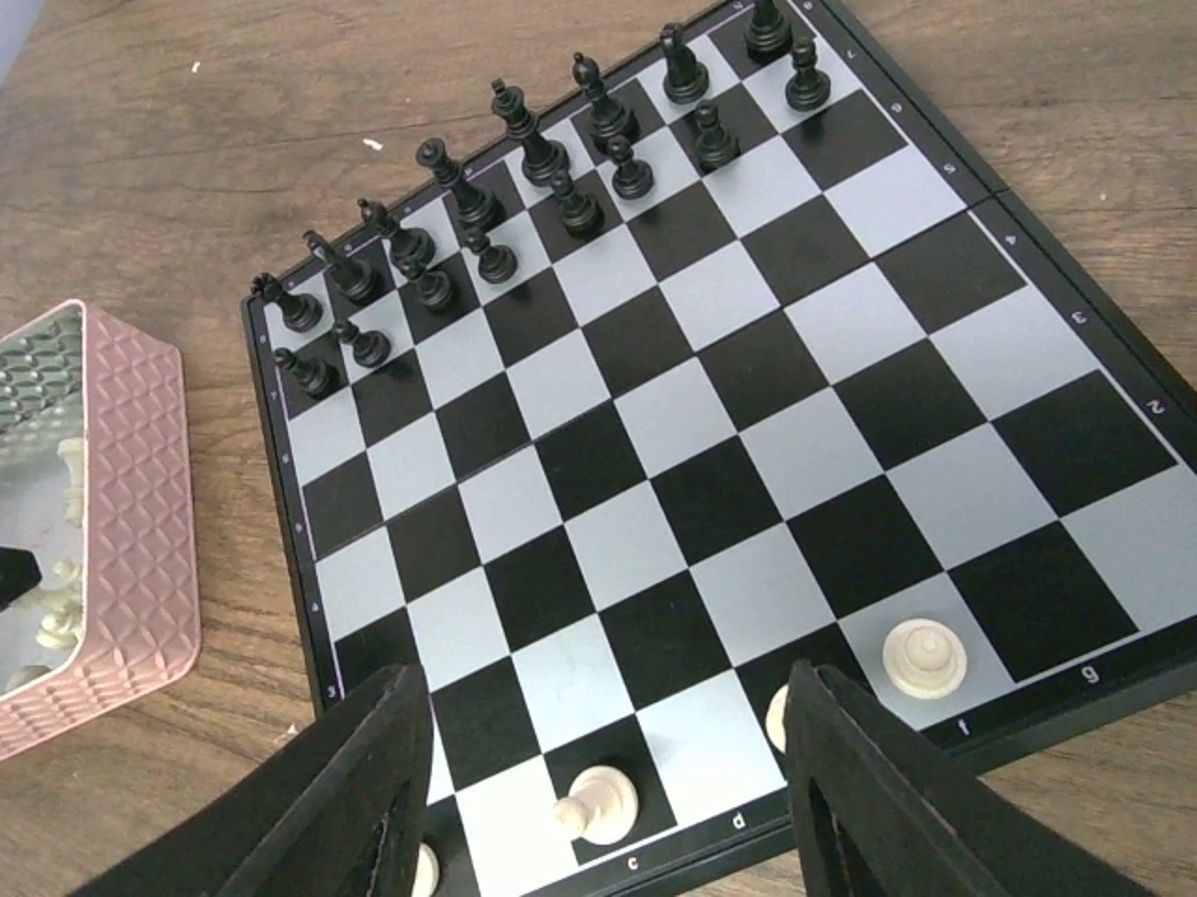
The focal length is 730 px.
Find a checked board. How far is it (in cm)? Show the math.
Position in the image: (655, 486)
Endpoints: (298, 608), (1098, 290)
Apparent span = sqrt((1098 - 298)**2 + (608 - 290)**2) = 861 px
Real span ~ 28.0 cm
Depth = focal length * real span / apparent span = 730 * 28.0 / 861 = 23.7 cm
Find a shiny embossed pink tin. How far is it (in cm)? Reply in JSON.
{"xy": [113, 486], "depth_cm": 28.9}
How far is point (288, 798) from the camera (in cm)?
6.1
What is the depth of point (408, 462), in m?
0.270
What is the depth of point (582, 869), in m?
0.202
